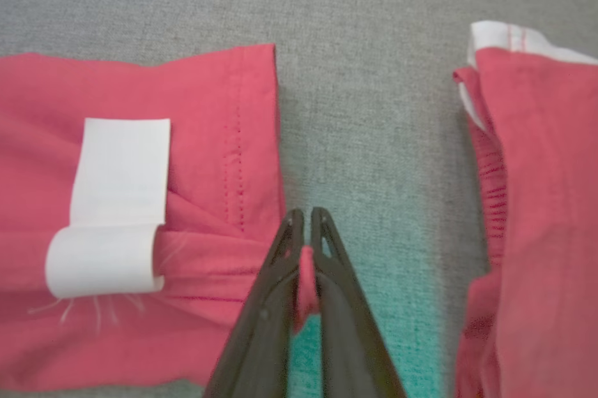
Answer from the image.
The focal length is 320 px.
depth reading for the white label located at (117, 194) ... 3.6 inches
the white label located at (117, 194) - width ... 1.1 inches
